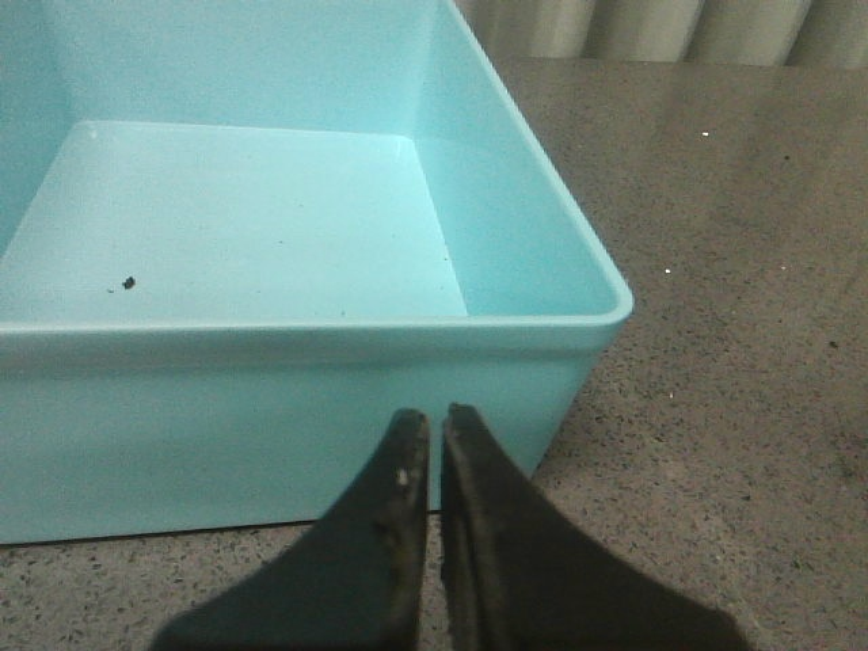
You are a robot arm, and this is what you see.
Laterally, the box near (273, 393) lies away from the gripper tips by 4.2 cm left.
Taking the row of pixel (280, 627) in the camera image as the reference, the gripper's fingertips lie above it.
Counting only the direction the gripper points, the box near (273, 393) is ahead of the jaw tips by 6.4 cm.
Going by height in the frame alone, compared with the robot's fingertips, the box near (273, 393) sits higher.
